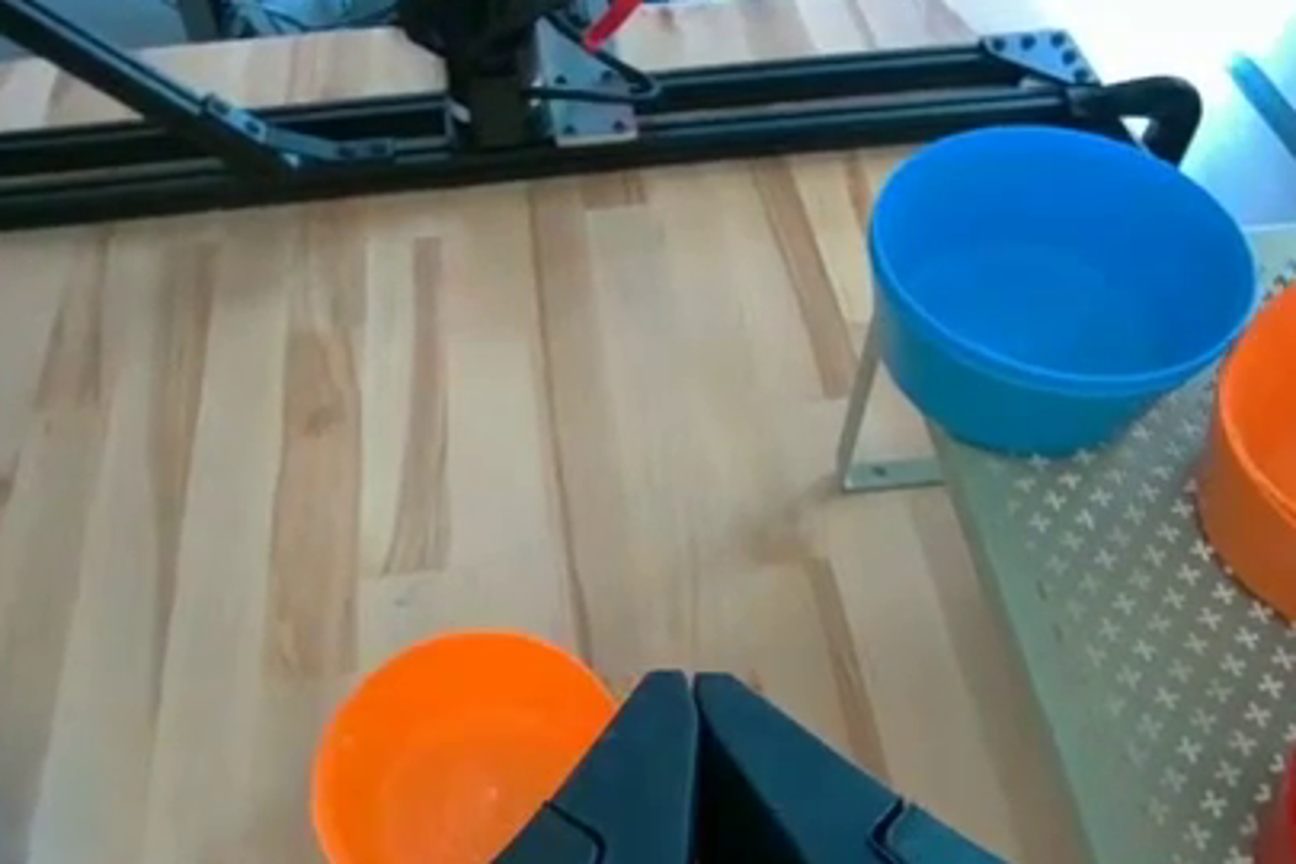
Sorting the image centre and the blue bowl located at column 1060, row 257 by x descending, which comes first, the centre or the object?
The object
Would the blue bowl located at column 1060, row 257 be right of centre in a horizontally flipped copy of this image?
No
